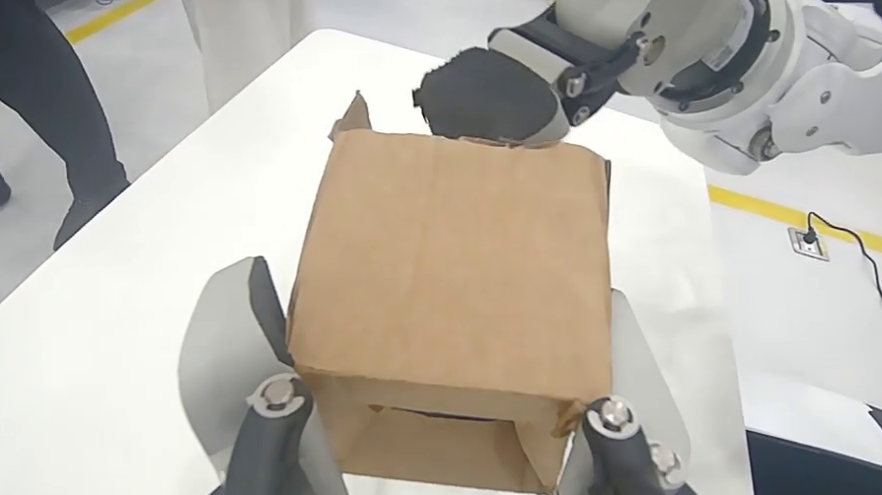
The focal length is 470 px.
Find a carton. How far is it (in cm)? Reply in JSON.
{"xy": [453, 263], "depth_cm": 11.1}
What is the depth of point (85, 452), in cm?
29.1
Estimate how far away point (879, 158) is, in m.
1.96
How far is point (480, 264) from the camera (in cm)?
11.2
